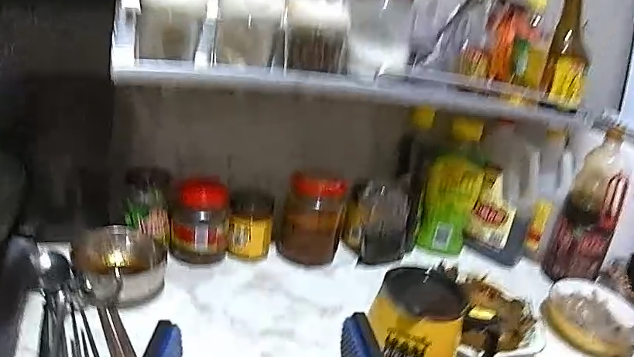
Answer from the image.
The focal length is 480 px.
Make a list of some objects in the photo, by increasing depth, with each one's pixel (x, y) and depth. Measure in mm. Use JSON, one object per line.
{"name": "red lid jar", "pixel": [199, 232], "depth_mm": 661}
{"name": "red lid jar", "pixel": [313, 209], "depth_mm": 687}
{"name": "soy sauce bottle", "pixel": [580, 238], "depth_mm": 693}
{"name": "green detergent bottle", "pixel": [453, 186], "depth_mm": 757}

